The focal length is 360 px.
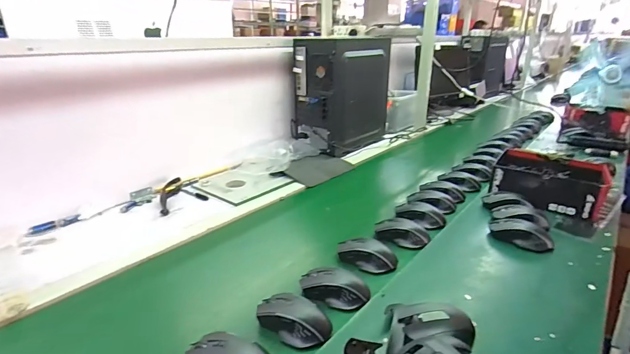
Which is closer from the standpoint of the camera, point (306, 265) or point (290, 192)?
point (306, 265)

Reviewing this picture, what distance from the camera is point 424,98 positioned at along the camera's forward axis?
157.2 centimetres

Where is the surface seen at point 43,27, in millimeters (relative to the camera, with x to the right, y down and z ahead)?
(-652, -359, 873)

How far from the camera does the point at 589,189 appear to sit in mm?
845

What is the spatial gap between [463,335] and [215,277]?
18.73 inches

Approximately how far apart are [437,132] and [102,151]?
142.9cm

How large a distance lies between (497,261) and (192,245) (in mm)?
598

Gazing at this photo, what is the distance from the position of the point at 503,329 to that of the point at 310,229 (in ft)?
1.387

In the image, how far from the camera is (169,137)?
3.392ft

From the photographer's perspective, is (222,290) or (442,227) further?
(442,227)

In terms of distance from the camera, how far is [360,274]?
690 mm

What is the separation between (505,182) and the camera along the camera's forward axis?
3.067ft

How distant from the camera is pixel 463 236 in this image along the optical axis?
785 mm

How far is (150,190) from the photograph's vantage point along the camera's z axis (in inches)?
39.50

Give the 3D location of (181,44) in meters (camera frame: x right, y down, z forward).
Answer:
(-0.390, -0.386, 1.063)

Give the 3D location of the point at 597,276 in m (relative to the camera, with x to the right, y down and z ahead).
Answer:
(0.511, 0.180, 0.657)

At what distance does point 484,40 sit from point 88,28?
212.3cm

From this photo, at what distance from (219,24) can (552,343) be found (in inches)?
48.40

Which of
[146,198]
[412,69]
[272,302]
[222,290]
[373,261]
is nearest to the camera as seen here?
[272,302]

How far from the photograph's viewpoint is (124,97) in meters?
0.935

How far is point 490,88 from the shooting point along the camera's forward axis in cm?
258.8

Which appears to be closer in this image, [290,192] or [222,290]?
[222,290]

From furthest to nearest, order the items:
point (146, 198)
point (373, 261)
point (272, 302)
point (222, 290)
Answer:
point (146, 198)
point (222, 290)
point (373, 261)
point (272, 302)
